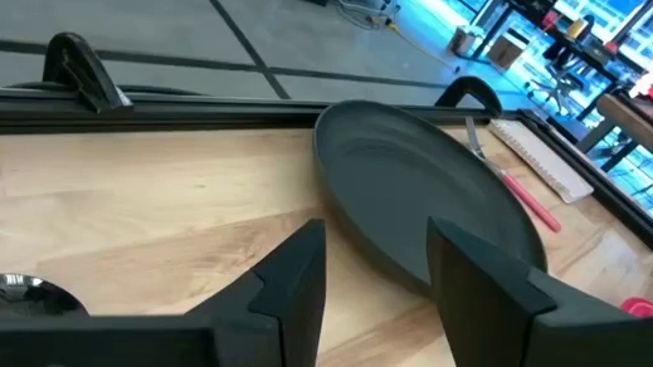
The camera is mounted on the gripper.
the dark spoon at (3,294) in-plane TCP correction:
153 mm to the left; 55 mm down
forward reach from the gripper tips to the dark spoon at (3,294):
45 mm
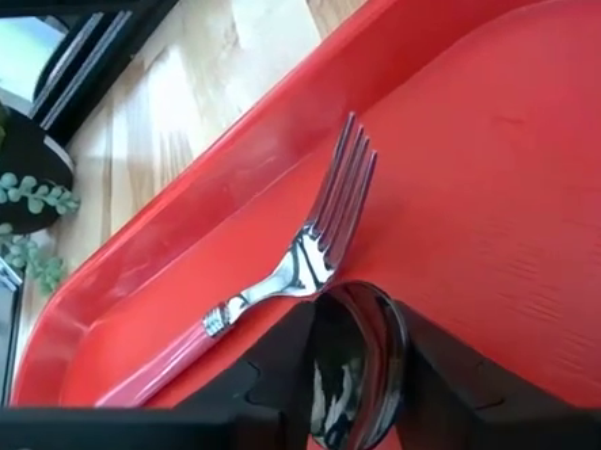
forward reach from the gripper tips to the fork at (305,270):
41 mm
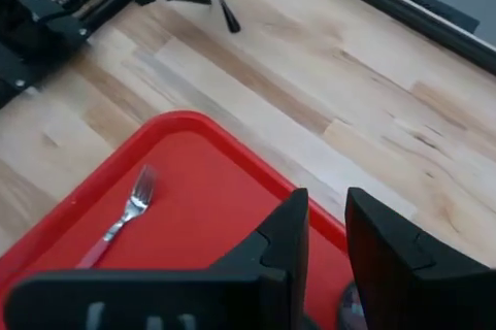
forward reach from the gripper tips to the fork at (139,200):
259 mm
